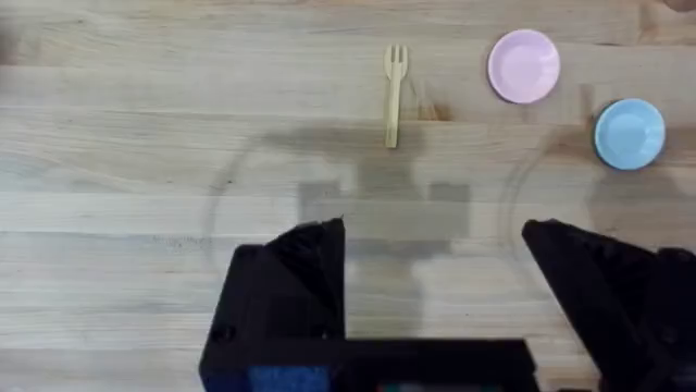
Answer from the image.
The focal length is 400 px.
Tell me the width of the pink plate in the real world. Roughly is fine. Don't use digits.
seventy-nine millimetres
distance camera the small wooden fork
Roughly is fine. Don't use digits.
four hundred forty millimetres
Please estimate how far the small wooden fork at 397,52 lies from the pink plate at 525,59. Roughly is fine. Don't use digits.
one hundred forty-three millimetres
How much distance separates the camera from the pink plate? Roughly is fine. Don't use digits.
four hundred forty-one millimetres
